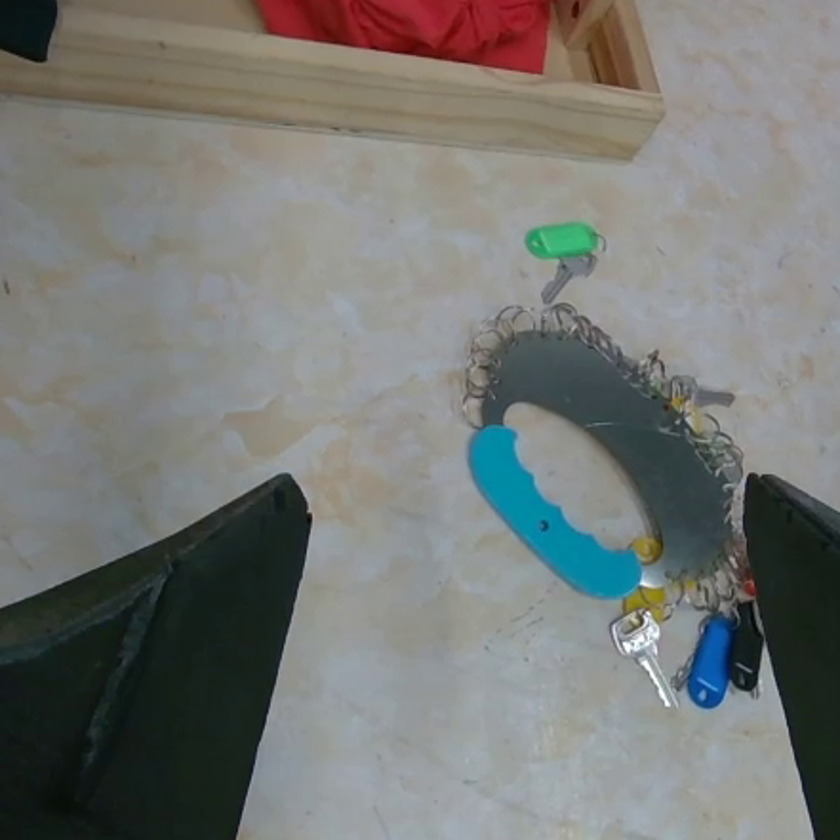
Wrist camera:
1. Which side, left or right, should the arm veer to deliberately nudge the silver key located at (637, 631)?
right
2. If the gripper swept sideways toward the silver key located at (637, 631), which of its sides, right or left, would the gripper reach last, as seen from the camera?
right
